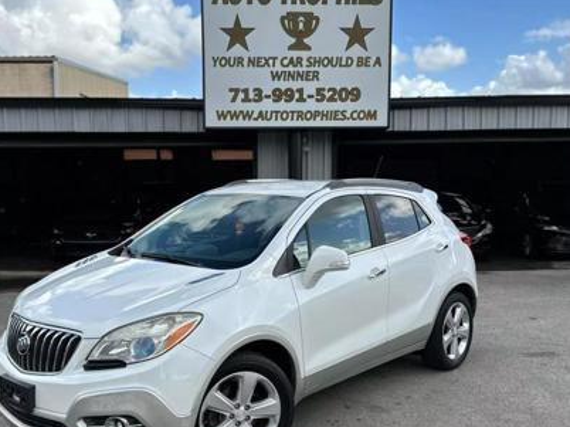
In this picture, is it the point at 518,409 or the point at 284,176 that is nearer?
the point at 518,409

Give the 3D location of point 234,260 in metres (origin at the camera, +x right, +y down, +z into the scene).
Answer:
(-0.30, 0.28, 3.92)

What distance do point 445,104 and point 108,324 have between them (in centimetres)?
1047

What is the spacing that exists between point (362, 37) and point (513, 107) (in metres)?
3.23

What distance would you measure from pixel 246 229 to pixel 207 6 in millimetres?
8501

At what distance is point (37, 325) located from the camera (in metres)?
3.45

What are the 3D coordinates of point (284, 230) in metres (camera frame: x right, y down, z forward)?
(-0.01, 0.11, 4.07)

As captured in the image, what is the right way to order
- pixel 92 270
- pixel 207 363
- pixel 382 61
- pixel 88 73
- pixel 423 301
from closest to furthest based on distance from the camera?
1. pixel 207 363
2. pixel 92 270
3. pixel 423 301
4. pixel 382 61
5. pixel 88 73

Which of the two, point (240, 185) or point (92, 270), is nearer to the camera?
point (92, 270)

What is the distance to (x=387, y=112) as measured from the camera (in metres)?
12.0

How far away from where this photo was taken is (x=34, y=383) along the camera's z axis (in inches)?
130

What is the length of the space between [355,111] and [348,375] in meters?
8.31

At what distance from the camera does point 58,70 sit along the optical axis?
1113 inches

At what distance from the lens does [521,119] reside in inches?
502

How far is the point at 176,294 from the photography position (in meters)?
3.47

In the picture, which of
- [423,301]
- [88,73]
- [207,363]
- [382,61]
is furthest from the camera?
[88,73]

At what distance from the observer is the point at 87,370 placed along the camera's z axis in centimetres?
320

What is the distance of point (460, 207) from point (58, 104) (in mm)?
8157

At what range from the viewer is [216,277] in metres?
3.65

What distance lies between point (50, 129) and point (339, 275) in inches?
370

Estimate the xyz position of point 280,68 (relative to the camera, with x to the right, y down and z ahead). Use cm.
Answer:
(-9, -260, 1200)

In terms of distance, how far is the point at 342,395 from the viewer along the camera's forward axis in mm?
4931

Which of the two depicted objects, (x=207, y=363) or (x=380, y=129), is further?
(x=380, y=129)
